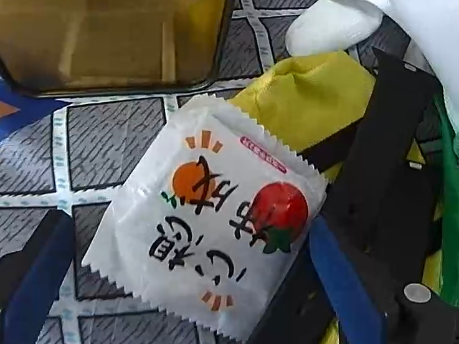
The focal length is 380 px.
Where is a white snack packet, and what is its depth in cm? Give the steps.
Location: (203, 227)
Endpoints: (158, 306), (263, 128)
Size in the image = √((263 - 158)² + (306 - 128)²) = 207 px
Actual size ≈ 6.1 cm
Depth = focal length × actual size / size in the image = 380 × 6.1 / 207 = 11.2 cm
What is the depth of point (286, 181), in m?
0.111
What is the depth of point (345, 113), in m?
0.126
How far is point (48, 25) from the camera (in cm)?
10.7
